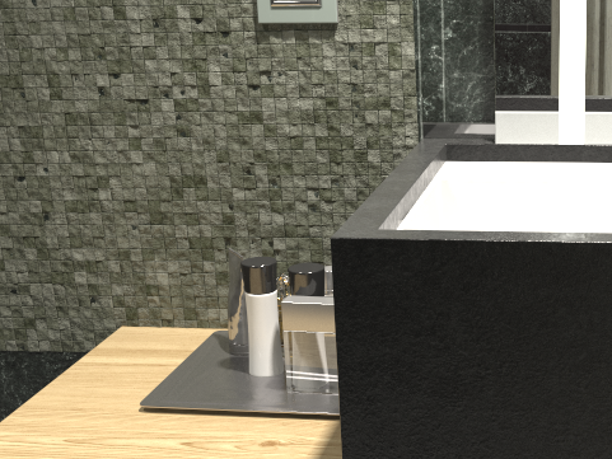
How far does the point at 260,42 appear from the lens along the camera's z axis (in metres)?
1.76

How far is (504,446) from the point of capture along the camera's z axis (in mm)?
1162

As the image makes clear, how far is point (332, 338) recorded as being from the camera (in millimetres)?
20225

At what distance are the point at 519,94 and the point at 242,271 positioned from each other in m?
0.48

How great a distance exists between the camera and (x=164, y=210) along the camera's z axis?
187 cm

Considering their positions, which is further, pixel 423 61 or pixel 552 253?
pixel 423 61

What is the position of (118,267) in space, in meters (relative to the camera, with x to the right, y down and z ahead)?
(-0.31, 0.07, 1.91)

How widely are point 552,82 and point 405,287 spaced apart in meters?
0.60

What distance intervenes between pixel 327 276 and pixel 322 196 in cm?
19

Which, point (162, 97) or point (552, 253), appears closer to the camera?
point (552, 253)

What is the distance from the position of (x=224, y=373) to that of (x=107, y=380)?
17 centimetres

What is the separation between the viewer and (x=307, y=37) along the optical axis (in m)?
1.74

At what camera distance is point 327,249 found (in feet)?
5.97

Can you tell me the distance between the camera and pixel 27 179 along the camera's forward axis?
6.30ft

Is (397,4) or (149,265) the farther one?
(149,265)

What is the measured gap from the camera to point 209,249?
6.13ft

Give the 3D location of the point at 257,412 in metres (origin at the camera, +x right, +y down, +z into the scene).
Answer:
(-0.07, 0.25, 1.54)

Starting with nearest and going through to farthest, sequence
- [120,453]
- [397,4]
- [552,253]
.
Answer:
1. [552,253]
2. [120,453]
3. [397,4]

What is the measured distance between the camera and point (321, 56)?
1742 mm

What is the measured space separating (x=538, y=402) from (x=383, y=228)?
0.25m

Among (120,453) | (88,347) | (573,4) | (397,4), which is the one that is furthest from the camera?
(88,347)

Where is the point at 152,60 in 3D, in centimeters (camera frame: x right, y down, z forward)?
(-23, -26, 181)

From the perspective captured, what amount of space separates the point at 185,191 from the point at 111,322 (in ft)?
0.90
